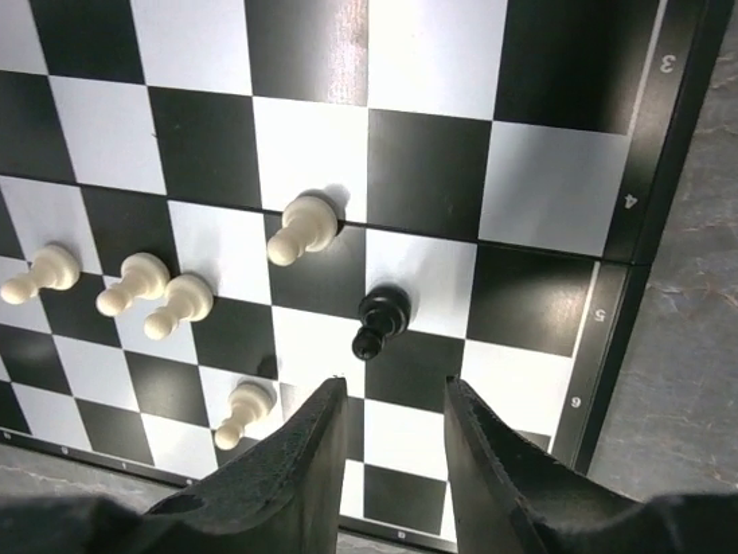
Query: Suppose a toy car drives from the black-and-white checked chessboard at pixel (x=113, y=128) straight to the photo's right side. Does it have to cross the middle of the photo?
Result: yes
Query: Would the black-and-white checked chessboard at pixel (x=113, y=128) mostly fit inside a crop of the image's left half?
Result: yes
